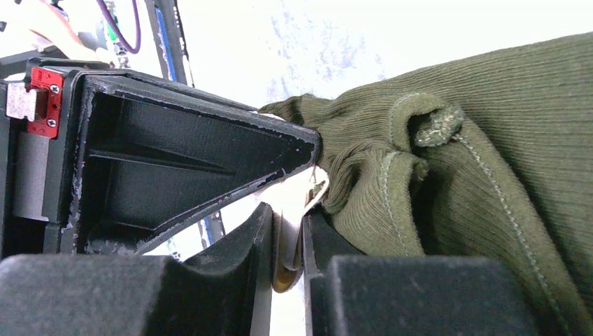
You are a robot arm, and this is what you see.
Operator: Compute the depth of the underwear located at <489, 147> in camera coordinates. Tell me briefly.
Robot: Roughly 6.4cm.
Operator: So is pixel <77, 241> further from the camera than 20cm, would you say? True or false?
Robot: false
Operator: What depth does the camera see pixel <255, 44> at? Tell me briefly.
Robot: Its depth is about 17.0cm.
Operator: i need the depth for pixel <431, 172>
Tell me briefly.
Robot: 7.8cm or so.
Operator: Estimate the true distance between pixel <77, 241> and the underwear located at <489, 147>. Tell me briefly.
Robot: They're about 13.0cm apart.
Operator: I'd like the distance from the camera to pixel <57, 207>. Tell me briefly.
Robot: Estimated at 9.5cm.
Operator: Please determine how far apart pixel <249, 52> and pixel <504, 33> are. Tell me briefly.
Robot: They're about 14.0cm apart.
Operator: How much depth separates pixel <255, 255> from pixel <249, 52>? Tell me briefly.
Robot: Estimated 9.5cm.
